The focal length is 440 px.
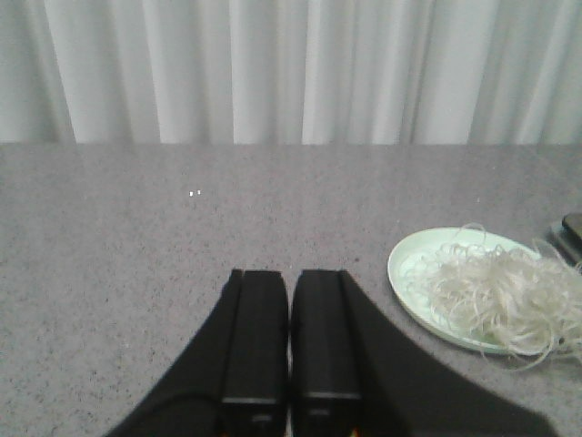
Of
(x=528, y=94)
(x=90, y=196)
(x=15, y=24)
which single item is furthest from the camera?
(x=528, y=94)

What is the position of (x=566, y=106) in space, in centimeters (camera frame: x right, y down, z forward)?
(49.5, -16.6, 80.9)

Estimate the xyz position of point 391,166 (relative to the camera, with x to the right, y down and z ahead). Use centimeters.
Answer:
(16.6, -5.3, 74.3)

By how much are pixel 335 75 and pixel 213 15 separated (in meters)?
0.219

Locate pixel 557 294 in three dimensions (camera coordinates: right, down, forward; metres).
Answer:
(0.219, 0.079, 0.370)

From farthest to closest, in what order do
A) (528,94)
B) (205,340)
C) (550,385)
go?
1. (528,94)
2. (550,385)
3. (205,340)

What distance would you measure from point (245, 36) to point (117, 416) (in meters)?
0.565

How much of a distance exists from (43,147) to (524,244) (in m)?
0.777

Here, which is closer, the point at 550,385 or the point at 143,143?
the point at 550,385

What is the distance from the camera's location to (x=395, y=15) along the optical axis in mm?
704

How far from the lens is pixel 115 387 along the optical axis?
38.2 centimetres

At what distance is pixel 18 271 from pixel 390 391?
0.548 metres

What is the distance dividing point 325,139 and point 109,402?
0.570m

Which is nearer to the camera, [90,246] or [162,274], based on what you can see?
[162,274]

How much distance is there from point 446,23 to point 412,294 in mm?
482

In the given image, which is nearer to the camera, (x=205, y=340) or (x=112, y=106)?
(x=205, y=340)

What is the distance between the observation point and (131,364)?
402 mm

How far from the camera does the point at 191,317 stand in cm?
45.0

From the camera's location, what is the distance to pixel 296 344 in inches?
3.58

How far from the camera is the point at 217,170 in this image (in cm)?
72.1

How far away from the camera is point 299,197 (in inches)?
25.65

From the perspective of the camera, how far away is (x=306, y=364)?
3.23 inches

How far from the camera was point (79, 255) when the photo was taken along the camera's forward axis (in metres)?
0.533
